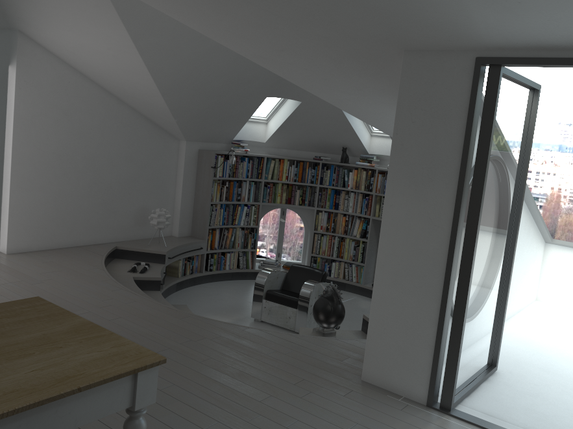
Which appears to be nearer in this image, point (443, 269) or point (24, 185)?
point (443, 269)

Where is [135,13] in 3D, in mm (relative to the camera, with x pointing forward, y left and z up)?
(5168, 1376, 1842)

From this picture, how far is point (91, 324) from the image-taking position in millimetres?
2728

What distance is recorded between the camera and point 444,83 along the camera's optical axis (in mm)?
3880

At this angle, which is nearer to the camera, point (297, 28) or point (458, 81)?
point (458, 81)

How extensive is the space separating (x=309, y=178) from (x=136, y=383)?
7205mm

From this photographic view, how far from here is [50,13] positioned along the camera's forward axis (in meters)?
5.62

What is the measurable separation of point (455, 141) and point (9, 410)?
305 centimetres

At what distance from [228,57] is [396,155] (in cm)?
319

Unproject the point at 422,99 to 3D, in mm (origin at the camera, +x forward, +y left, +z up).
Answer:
(3977, -943, 798)

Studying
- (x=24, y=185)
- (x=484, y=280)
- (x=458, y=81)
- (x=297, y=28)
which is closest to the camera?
(x=458, y=81)

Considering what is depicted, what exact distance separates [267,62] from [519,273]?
12.1 ft

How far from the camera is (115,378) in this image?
2.25 meters

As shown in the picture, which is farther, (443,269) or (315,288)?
(315,288)

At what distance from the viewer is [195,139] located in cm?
864

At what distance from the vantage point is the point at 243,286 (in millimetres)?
9006

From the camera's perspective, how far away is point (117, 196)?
25.9 feet

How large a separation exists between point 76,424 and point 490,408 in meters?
3.05

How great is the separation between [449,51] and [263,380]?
8.66 feet

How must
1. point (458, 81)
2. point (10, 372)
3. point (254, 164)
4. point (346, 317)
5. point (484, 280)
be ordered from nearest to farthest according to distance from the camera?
point (10, 372), point (458, 81), point (346, 317), point (254, 164), point (484, 280)

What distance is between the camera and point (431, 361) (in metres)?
4.06

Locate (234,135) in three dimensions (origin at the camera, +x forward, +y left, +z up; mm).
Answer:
(8933, 811, 1243)

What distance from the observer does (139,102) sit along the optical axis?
7483mm
